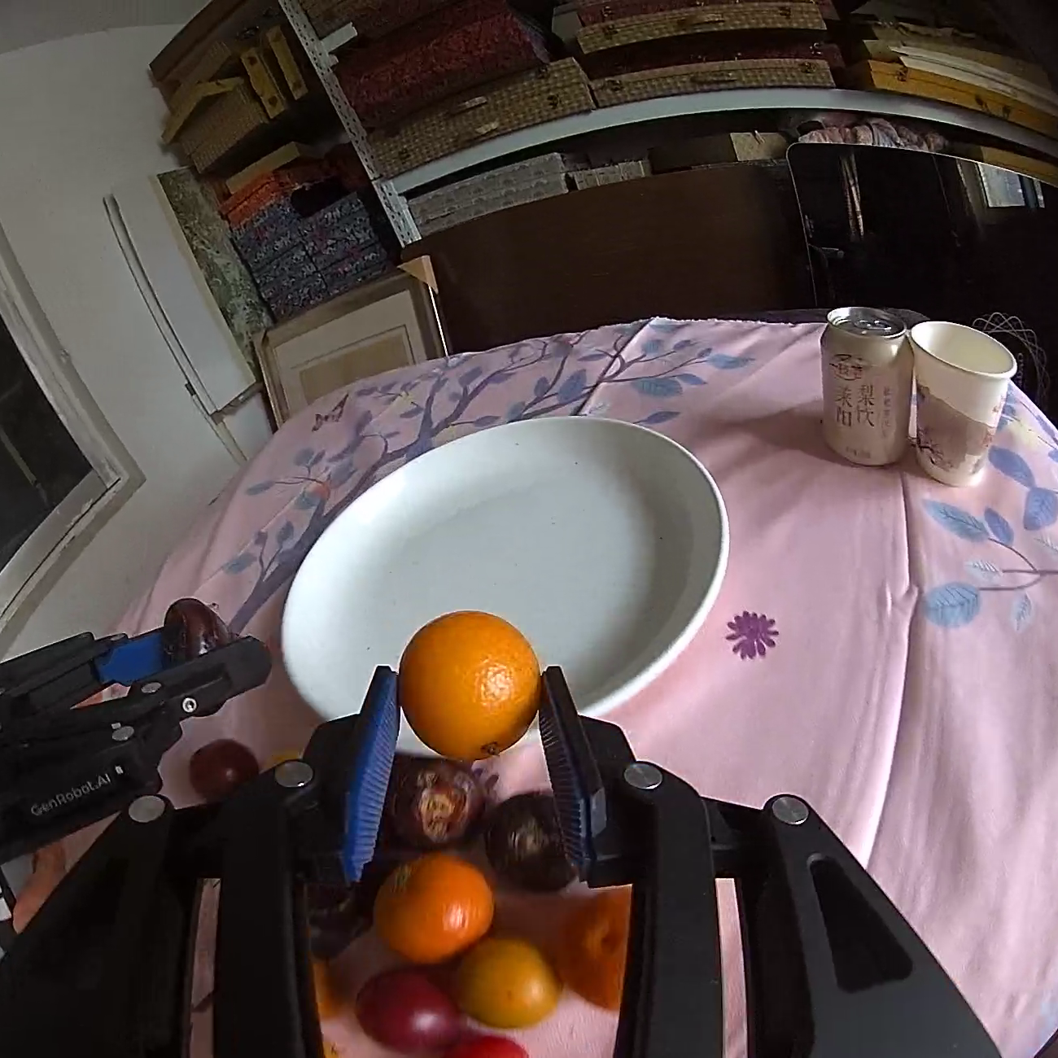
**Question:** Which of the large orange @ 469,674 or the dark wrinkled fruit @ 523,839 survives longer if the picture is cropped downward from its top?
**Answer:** the dark wrinkled fruit

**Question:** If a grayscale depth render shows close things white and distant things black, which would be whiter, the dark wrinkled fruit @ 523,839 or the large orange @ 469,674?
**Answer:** the large orange

